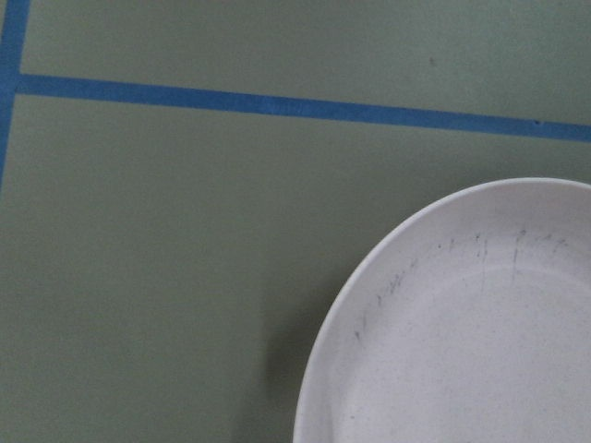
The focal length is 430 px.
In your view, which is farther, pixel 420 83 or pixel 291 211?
pixel 420 83

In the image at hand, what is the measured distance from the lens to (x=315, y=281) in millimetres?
201

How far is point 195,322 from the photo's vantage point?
189 mm

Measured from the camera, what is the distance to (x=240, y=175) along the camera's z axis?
20.3 centimetres

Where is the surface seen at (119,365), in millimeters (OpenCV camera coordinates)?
(-75, 60, 182)

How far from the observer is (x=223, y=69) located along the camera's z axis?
20.9 cm

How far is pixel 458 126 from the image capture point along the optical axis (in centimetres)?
22.5

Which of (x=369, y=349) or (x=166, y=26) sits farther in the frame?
(x=166, y=26)

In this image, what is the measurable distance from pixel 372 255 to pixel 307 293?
42 mm

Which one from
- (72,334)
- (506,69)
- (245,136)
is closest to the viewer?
(72,334)

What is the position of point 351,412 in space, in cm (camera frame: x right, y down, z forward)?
(2.4, 8.0, 18.3)

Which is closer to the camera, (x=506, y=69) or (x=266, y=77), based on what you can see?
(x=266, y=77)

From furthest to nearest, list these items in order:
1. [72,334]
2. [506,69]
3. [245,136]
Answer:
1. [506,69]
2. [245,136]
3. [72,334]

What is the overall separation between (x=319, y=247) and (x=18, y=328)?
0.133 metres

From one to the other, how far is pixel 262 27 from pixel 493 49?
0.127 m

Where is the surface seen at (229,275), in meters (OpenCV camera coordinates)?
(-0.030, 0.023, 0.195)

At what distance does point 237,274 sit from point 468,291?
0.108m

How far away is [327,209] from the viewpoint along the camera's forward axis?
0.207 metres

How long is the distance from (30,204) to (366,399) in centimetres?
16.8

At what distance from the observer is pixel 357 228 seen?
0.208 m

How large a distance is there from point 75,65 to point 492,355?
9.27 inches

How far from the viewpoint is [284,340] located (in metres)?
0.194

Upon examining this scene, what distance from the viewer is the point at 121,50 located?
0.203 metres
